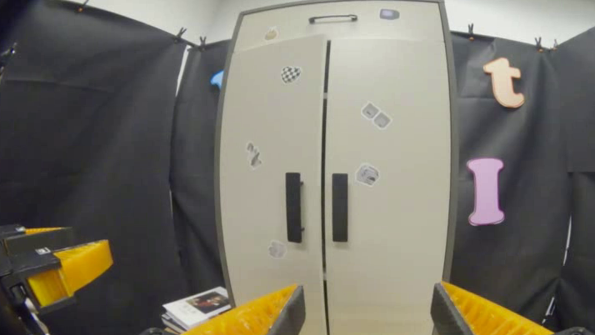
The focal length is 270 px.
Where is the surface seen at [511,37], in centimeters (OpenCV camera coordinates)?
(98.0, -77.7, 84.9)

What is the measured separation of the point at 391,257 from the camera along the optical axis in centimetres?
47.2

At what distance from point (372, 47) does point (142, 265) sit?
47.37 inches

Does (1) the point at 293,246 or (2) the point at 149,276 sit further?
(2) the point at 149,276

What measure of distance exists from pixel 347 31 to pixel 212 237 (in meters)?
1.045

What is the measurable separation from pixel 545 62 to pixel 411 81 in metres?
1.035

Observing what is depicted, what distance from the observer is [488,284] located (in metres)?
0.849

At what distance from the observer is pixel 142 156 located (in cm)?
101.6

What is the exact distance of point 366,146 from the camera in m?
0.484

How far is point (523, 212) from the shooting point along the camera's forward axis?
810 millimetres

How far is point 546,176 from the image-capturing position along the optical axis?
0.767m

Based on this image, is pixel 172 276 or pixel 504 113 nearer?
pixel 504 113

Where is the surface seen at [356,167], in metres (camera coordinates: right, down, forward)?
(0.108, 0.000, 0.486)

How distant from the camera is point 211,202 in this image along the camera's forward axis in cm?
114.5

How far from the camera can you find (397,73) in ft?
1.563

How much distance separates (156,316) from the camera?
0.918m

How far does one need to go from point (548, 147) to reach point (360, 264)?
1.040m

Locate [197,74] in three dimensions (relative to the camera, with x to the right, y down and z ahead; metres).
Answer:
(-0.528, -0.522, 1.206)

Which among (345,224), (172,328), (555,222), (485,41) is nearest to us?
(345,224)

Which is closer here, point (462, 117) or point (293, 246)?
point (293, 246)

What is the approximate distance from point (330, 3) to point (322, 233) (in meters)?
0.626

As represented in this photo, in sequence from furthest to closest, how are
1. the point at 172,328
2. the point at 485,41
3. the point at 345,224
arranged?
the point at 485,41 > the point at 172,328 > the point at 345,224

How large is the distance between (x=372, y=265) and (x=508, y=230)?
0.824 metres
